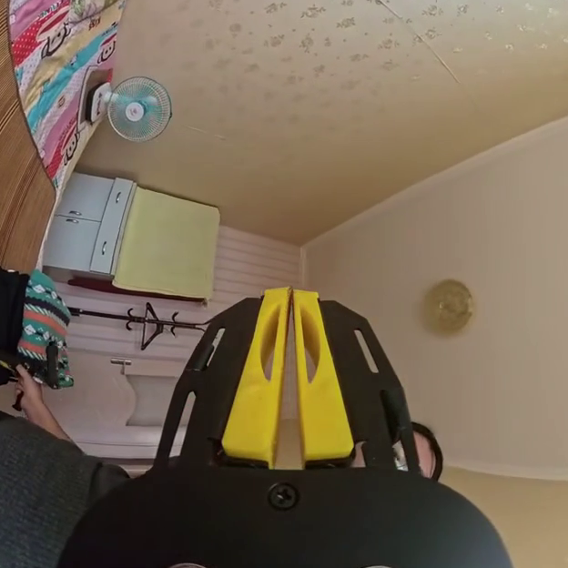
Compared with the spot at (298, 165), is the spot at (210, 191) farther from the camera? yes
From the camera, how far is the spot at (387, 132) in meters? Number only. 1.64
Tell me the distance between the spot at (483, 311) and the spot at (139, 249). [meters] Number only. 2.91
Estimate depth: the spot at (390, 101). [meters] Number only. 1.37
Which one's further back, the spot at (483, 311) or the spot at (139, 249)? spot at (139, 249)
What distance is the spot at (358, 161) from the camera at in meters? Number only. 1.97
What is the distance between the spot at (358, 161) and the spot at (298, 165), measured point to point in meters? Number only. 0.51
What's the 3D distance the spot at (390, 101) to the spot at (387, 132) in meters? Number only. 0.29
